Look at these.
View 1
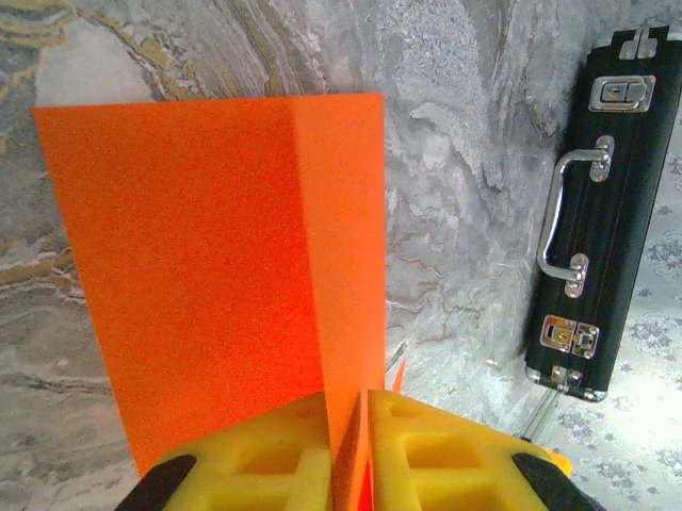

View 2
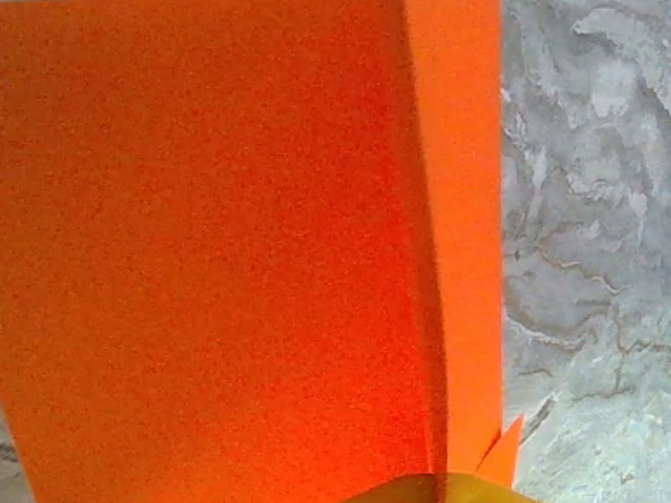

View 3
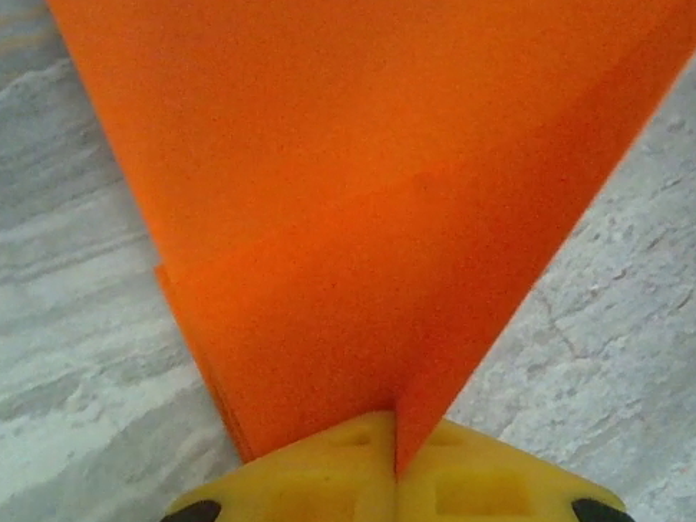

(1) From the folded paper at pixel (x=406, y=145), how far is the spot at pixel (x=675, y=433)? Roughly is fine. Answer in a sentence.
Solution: Measured in 3D, the distance from the folded paper at pixel (x=406, y=145) to the spot at pixel (x=675, y=433) is 9 cm.
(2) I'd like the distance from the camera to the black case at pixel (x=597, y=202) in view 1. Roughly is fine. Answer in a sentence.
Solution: Seen from the camera, the black case at pixel (x=597, y=202) in view 1 lies at a depth of 33 cm.
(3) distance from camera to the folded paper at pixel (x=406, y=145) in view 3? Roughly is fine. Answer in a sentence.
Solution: The folded paper at pixel (x=406, y=145) in view 3 lies at roughly 9 cm from the camera.
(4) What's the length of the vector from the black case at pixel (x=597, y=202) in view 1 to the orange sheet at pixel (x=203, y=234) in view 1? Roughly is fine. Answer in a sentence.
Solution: A string stretched from the black case at pixel (x=597, y=202) in view 1 to the orange sheet at pixel (x=203, y=234) in view 1 would measure 33 cm.
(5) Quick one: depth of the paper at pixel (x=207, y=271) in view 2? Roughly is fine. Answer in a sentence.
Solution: Looking through the camera, the paper at pixel (x=207, y=271) in view 2 is about 10 cm away.
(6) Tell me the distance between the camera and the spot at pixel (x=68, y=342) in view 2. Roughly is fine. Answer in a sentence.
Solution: In camera coordinates, the spot at pixel (x=68, y=342) in view 2 has a depth of 9 cm.
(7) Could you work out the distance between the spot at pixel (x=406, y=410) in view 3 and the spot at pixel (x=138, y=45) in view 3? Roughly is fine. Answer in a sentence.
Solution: The 3D distance between the spot at pixel (x=406, y=410) in view 3 and the spot at pixel (x=138, y=45) in view 3 comes to 6 cm.
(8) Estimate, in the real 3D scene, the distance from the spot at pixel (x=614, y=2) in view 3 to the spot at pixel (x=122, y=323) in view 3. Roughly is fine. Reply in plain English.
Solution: Straight-line distance, the spot at pixel (x=614, y=2) in view 3 to the spot at pixel (x=122, y=323) in view 3: 10 cm.
